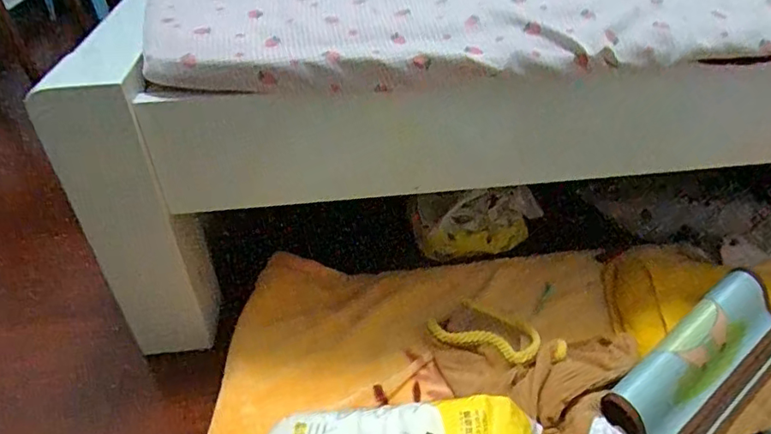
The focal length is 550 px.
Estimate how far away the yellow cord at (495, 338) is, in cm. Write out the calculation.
Edges: (431, 319), (563, 359)
True span: about 21.0 cm
Span in the image = sqrt((563 - 431)^2 + (359 - 319)^2) = 138 px
Depth = focal length * true span / span in the image = 550 * 21.0 / 138 = 83.7 cm
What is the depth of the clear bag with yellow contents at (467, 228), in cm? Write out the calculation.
Edges: (412, 230), (543, 215)
True span: about 25.3 cm
Span in the image = sqrt((543 - 412)^2 + (230 - 215)^2) = 132 px
Depth = focal length * true span / span in the image = 550 * 25.3 / 132 = 105.4 cm
